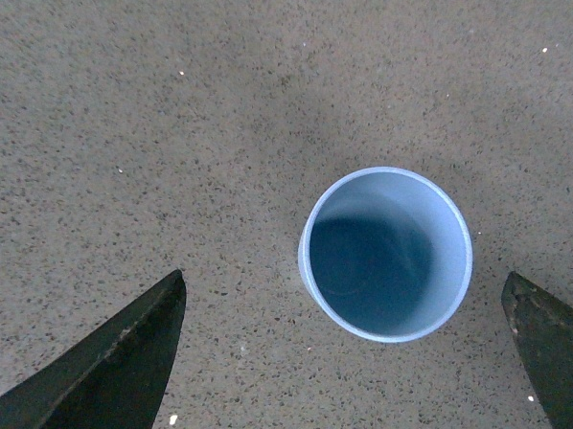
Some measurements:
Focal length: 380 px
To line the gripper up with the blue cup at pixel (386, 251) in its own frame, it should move 44 millimetres right and 83 millimetres down.
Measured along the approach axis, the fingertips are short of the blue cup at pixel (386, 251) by 126 millimetres.
